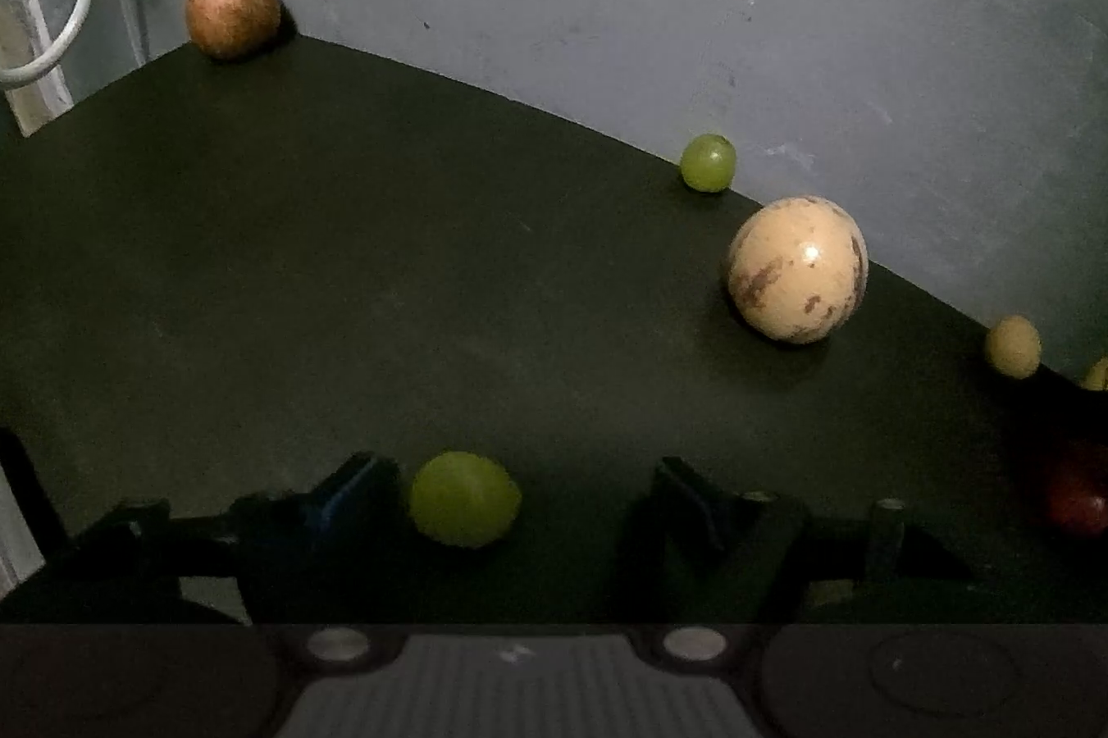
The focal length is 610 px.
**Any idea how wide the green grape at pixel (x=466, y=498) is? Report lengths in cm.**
3.0 cm.

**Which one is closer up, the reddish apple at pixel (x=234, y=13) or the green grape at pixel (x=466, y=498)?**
The green grape.

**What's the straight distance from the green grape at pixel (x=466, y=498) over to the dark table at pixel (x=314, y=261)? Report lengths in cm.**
12.2 cm.

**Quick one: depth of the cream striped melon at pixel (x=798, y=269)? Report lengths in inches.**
6.9 in.

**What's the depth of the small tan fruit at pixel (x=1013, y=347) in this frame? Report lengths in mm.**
183 mm.

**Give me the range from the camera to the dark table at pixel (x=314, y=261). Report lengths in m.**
0.222 m.

